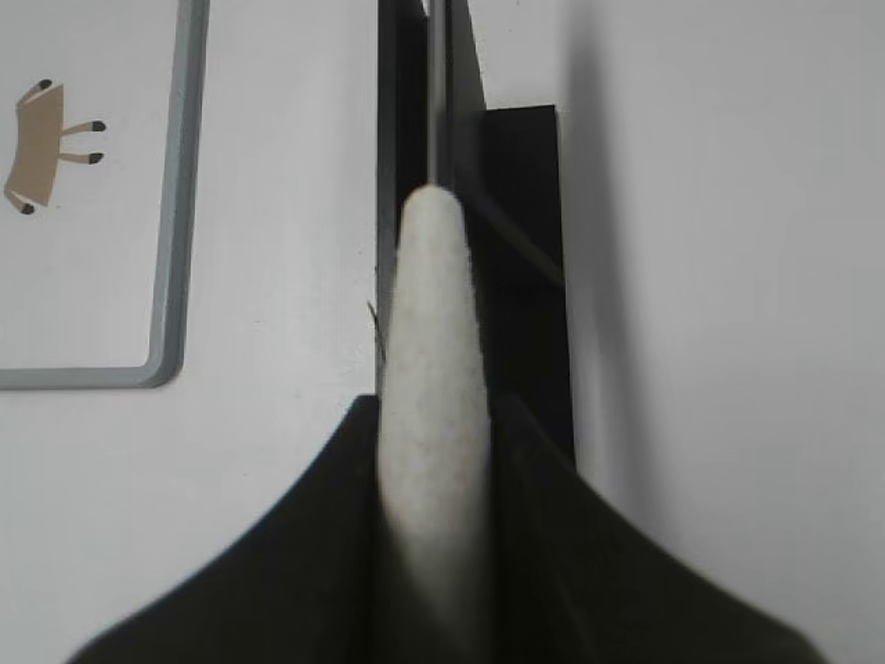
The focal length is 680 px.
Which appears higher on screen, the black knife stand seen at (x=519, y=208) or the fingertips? The black knife stand seen at (x=519, y=208).
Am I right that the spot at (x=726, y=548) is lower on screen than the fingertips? Yes.
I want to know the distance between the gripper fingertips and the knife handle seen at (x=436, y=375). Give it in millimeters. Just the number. 28
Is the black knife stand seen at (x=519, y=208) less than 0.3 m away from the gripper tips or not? Yes.
